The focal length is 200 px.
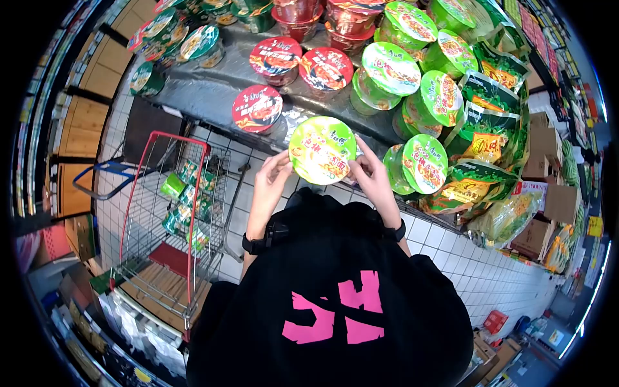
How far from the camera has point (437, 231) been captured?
155.0 cm

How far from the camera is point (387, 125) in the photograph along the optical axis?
21.54 inches

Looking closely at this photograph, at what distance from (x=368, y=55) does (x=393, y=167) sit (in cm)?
28.6

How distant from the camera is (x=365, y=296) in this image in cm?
22.8

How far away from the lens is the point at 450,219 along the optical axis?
0.628m

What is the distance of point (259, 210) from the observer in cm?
33.8

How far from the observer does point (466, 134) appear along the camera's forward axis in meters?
0.351

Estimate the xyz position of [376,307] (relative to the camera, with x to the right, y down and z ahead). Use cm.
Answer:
(7.6, 14.4, 20.6)

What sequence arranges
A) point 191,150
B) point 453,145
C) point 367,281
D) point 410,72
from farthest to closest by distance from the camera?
point 191,150, point 453,145, point 410,72, point 367,281

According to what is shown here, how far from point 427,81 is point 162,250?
1.313 m

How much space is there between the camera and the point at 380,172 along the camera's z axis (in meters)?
0.344

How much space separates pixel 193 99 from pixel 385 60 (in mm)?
617

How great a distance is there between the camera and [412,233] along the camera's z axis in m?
1.574

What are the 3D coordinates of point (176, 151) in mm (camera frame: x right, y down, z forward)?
(-1069, -303, 1251)

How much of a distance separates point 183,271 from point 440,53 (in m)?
1.244

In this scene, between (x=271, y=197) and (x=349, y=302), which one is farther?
(x=271, y=197)

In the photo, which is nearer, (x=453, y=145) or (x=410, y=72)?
(x=410, y=72)

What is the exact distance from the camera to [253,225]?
33.9cm

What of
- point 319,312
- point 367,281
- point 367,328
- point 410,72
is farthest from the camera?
point 410,72

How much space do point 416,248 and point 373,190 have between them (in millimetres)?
1589

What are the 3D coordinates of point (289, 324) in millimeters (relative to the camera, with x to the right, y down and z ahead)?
(-30, 162, 199)

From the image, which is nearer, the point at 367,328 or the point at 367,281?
the point at 367,328

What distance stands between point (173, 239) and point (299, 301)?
3.589 feet
